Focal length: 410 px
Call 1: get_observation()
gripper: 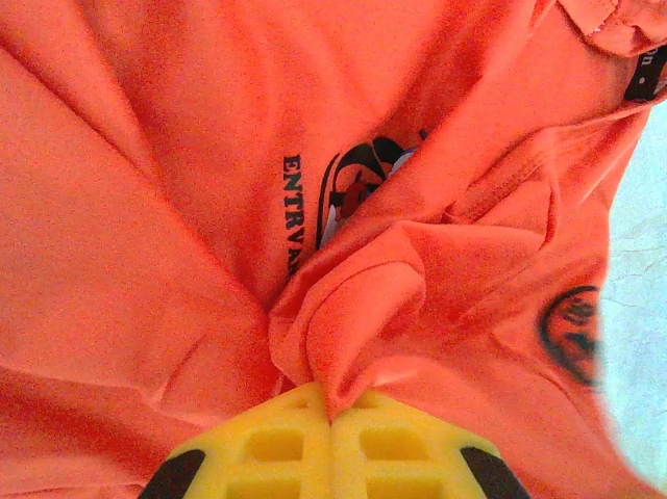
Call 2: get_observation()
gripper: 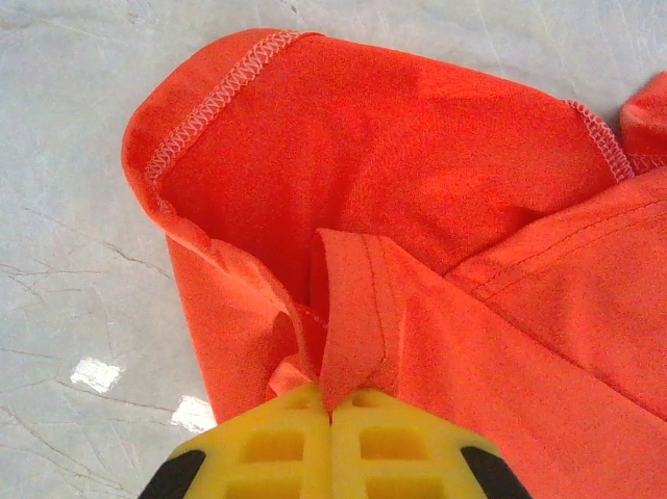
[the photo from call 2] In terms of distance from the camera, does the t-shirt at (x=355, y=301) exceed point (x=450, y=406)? Nope.
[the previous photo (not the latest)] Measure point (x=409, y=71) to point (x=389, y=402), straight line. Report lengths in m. About 0.106 m.
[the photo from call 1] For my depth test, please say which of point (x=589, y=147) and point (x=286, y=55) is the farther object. Point (x=589, y=147).
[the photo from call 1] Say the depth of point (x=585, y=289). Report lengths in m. About 0.201 m.
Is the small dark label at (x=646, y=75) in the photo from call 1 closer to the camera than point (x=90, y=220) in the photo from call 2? Nope.
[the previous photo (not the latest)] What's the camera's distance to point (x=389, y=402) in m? About 0.079 m.
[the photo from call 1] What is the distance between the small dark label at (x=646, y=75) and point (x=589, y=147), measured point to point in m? About 0.049 m.
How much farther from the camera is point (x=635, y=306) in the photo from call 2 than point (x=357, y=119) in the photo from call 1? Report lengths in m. 0.037 m.
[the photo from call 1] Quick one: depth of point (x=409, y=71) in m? About 0.135 m.
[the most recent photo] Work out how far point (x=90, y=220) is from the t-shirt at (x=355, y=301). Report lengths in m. About 0.101 m.
